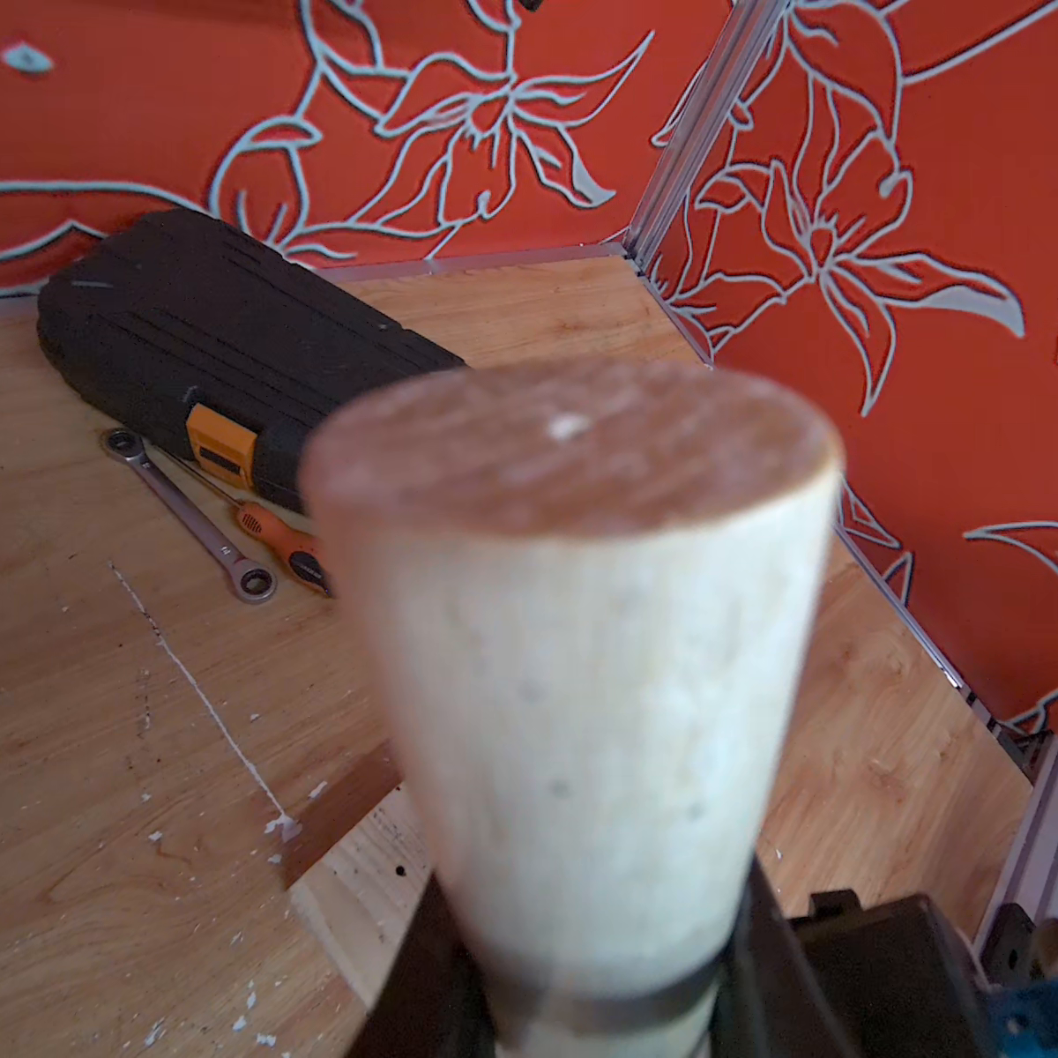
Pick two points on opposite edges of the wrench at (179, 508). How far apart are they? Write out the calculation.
Real size ≈ 14.3 cm
Edges: (106, 433), (268, 599)
Apparent size = √((268 − 106)² + (599 − 433)²) = 232 px
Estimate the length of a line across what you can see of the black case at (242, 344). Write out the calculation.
Real size ≈ 14.3 cm
Edges: (178, 456), (289, 263)
Apparent size = √((289 − 178)² + (456 − 263)²) = 223 px
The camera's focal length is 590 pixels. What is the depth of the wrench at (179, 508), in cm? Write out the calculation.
Depth = focal length × real size ÷ apparent size = 590 × 14.3 ÷ 232 = 36.4 cm
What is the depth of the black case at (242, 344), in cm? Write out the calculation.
Depth = focal length × real size ÷ apparent size = 590 × 14.3 ÷ 223 = 37.8 cm
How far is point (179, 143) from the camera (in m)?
0.395
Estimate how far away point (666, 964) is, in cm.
6.6
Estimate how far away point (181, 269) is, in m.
0.376
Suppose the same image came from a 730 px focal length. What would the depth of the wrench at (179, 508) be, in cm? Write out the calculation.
Depth = focal length × real size ÷ apparent size = 730 × 14.3 ÷ 232 = 45.0 cm
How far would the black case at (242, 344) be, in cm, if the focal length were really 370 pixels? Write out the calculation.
Depth = focal length × real size ÷ apparent size = 370 × 14.3 ÷ 223 = 23.7 cm
